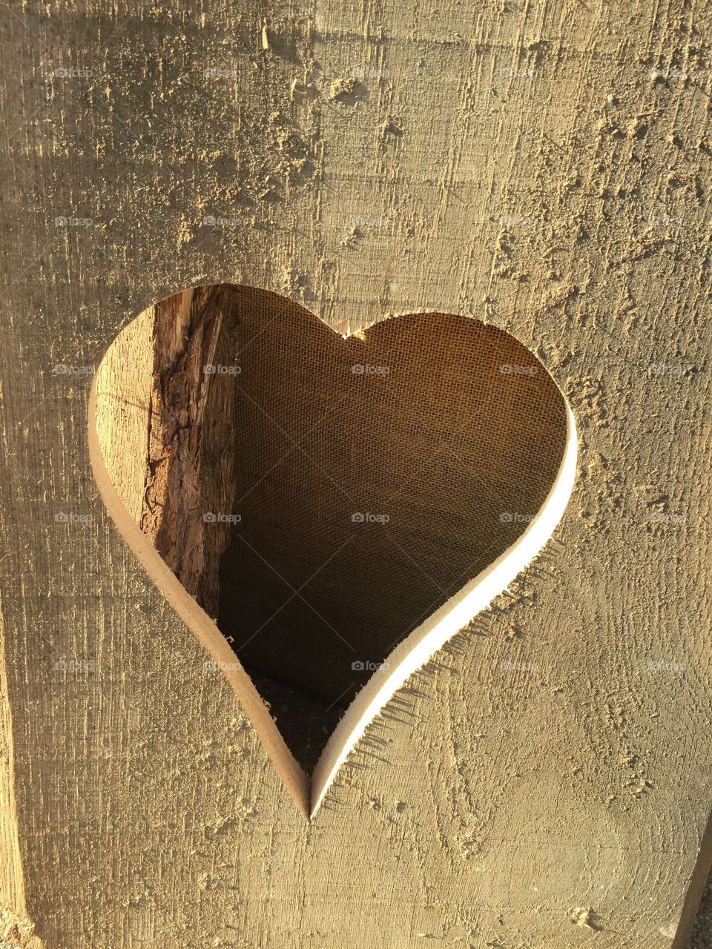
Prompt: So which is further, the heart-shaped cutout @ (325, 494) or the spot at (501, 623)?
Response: The heart-shaped cutout @ (325, 494).

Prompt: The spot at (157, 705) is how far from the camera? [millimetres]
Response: 250 mm.

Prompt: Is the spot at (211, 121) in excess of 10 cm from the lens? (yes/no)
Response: Yes.

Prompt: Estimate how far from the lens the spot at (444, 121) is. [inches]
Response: 8.6 in.

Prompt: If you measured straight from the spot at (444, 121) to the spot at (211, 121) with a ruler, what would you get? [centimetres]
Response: 4.3 cm.

